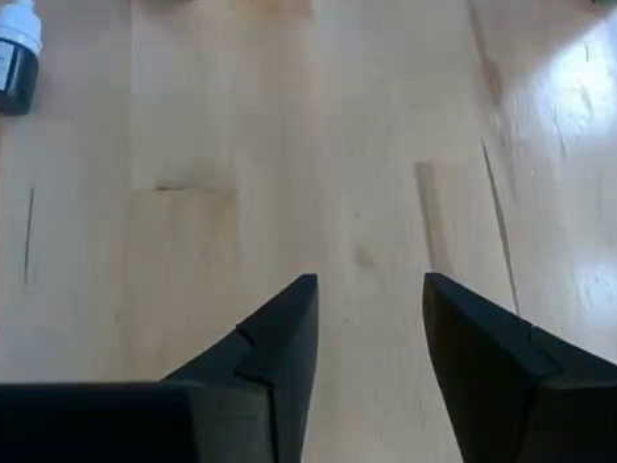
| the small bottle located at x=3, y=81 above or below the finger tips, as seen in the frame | Above. |
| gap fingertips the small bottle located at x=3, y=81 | 6.2 inches. |
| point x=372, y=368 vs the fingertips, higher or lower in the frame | Lower. |
